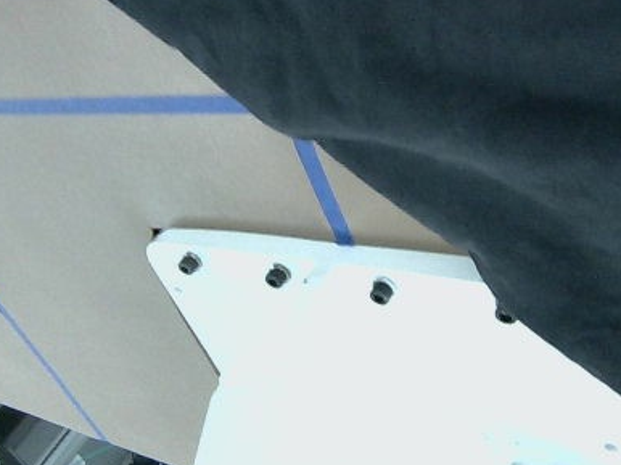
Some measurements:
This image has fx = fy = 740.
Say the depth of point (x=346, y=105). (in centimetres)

about 26.9 centimetres

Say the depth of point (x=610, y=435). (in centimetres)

about 34.0 centimetres

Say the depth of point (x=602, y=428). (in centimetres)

about 33.8 centimetres

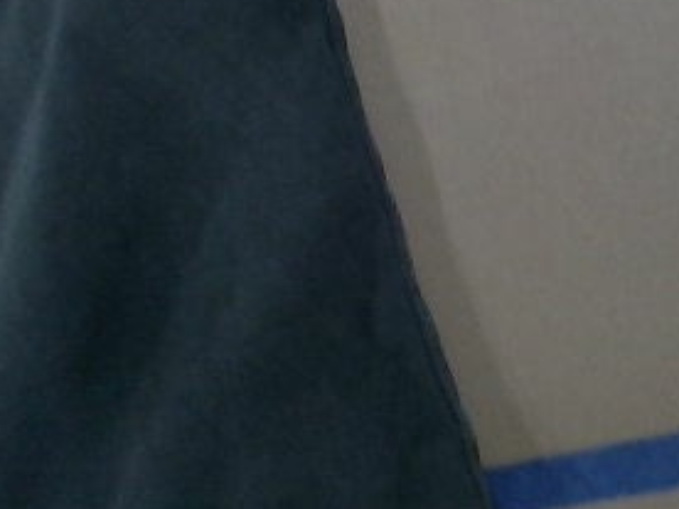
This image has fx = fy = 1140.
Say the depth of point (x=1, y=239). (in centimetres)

about 25.2 centimetres

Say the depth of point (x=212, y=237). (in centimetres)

about 23.3 centimetres

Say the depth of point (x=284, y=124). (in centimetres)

about 23.4 centimetres

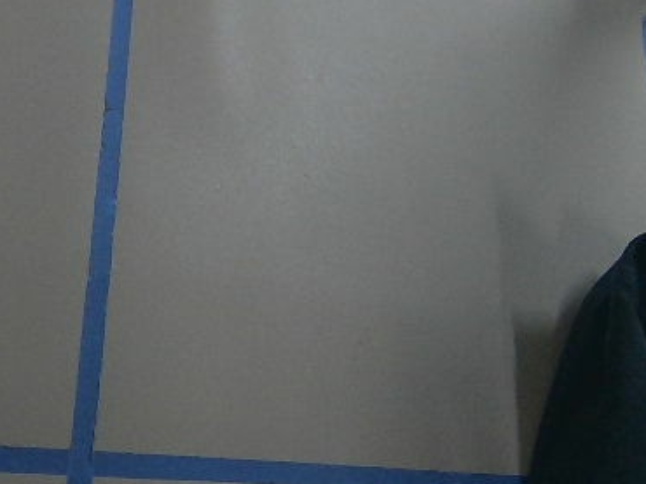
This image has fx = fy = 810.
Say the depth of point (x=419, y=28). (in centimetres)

about 50.8 centimetres

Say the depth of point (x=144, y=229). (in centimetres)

about 37.2 centimetres

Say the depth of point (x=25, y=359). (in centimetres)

about 32.7 centimetres

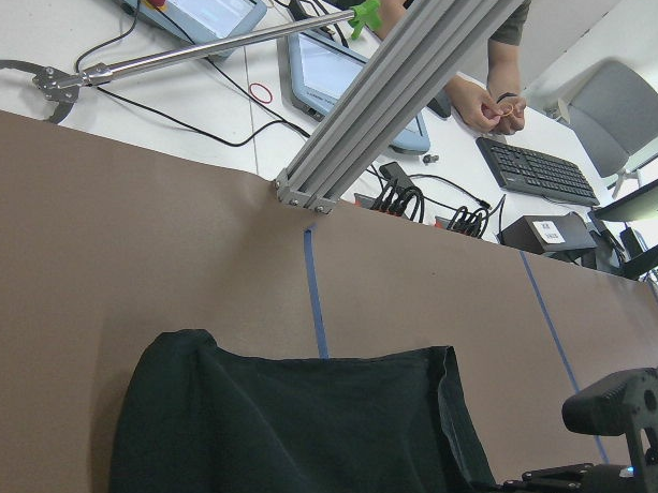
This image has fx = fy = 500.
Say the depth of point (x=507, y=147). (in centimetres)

about 120.0 centimetres

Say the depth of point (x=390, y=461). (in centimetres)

about 42.8 centimetres

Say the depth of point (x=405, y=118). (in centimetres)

about 45.4 centimetres

